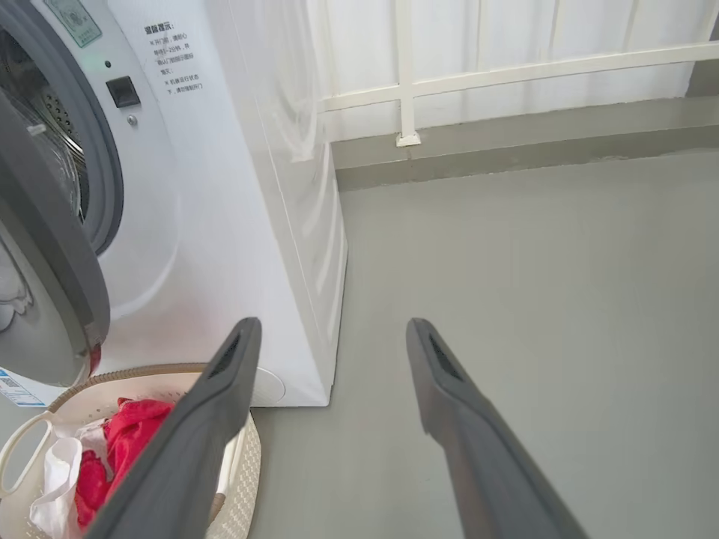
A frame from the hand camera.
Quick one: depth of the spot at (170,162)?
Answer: approx. 12.5 in
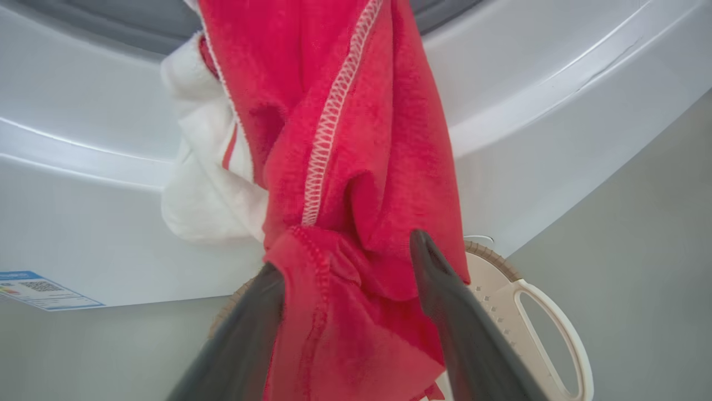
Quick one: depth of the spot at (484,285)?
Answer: approx. 10.9 in
